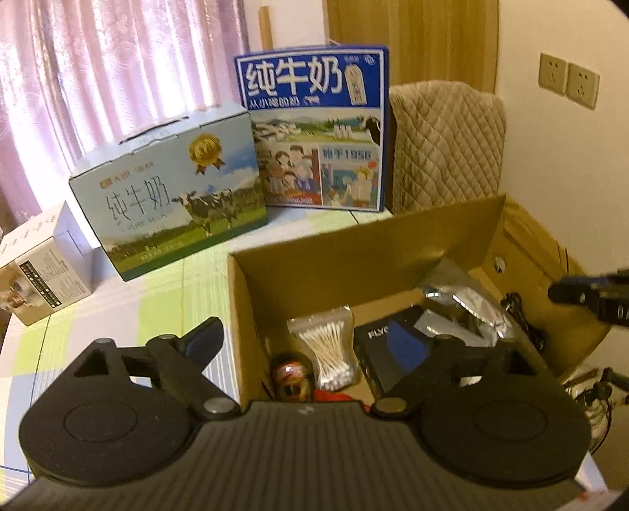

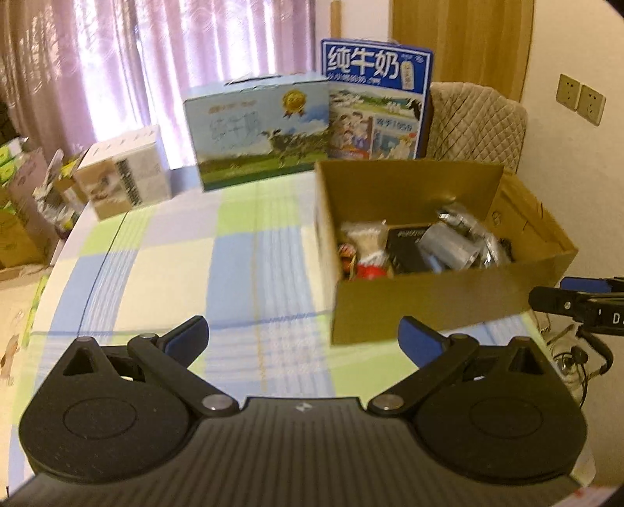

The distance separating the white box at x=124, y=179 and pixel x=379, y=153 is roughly 54.7 cm.
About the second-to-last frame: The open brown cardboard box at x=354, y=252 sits 29.7 cm from the camera.
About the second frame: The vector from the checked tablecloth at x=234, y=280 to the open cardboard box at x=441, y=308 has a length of 28.1 cm.
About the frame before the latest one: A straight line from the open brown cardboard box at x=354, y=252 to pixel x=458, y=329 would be 13.0 cm long.
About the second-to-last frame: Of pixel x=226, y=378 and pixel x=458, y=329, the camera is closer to pixel x=458, y=329.
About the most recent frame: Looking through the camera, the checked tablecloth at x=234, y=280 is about 41.4 cm away.
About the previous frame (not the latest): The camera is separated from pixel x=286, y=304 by 32.5 cm.
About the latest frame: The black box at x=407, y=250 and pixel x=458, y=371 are 32.8 cm apart.
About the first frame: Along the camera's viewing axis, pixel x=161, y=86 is 102.0 cm out.
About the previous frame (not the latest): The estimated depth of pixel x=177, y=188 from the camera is 38.7 cm.
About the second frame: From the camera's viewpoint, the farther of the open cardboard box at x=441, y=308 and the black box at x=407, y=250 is the black box.
